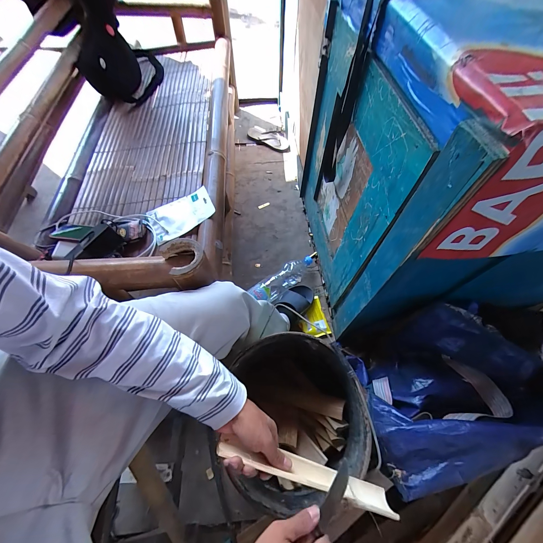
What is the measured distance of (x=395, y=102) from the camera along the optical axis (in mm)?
418

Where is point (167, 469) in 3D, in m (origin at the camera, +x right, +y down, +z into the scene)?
(-0.247, 0.470, 0.593)

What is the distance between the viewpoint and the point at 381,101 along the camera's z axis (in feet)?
1.476

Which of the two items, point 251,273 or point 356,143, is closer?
point 356,143

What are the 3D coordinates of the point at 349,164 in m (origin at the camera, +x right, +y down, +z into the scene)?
(0.207, -0.283, 0.662)

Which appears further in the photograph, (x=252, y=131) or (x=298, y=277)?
(x=252, y=131)

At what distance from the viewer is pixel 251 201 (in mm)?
1200

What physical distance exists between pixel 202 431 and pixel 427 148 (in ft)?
2.945

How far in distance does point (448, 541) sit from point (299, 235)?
93.9 centimetres

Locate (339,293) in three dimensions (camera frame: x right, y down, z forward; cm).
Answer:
(22.2, 7.2, 81.5)

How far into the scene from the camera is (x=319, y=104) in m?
0.844

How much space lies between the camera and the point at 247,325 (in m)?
0.479

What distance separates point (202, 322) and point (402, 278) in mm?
385

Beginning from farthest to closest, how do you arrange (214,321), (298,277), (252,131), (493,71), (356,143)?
1. (252,131)
2. (298,277)
3. (356,143)
4. (214,321)
5. (493,71)

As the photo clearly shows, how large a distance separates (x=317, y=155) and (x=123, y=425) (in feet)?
2.942

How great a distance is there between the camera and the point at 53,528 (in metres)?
0.272

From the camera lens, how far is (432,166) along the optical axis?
34.3 centimetres

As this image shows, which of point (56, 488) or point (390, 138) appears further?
point (390, 138)

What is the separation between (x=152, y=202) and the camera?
0.778 meters

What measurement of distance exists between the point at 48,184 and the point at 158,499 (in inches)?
58.24

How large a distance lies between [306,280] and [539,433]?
2.245 feet

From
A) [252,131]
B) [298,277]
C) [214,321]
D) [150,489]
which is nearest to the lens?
[214,321]

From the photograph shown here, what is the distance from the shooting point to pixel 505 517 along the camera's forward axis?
1.615 feet
